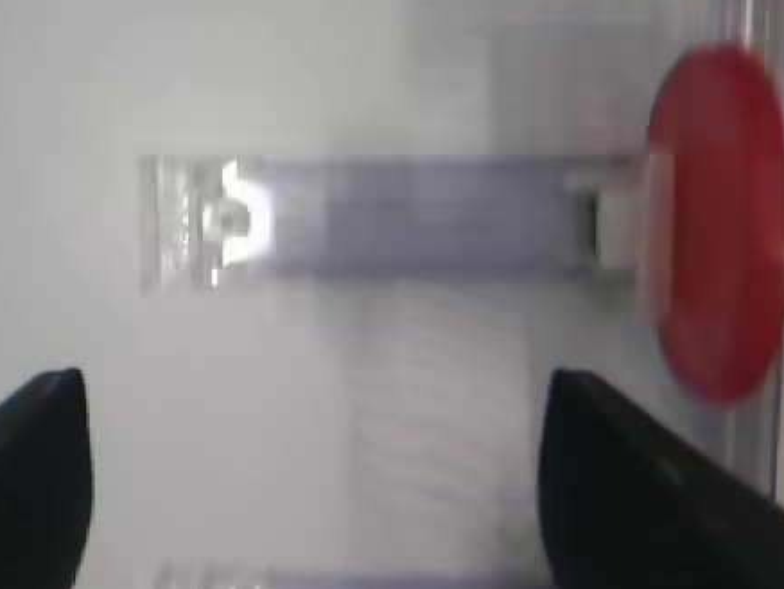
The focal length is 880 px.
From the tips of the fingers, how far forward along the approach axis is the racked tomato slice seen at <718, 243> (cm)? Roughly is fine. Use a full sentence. Along where the gripper points, the separation between its tips and the racked tomato slice seen at <718, 243> is 8 cm.
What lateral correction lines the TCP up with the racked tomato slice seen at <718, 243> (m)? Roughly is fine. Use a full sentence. With respect to the gripper tips, the lateral displacement of the racked tomato slice seen at <718, 243> is 0.09 m right.
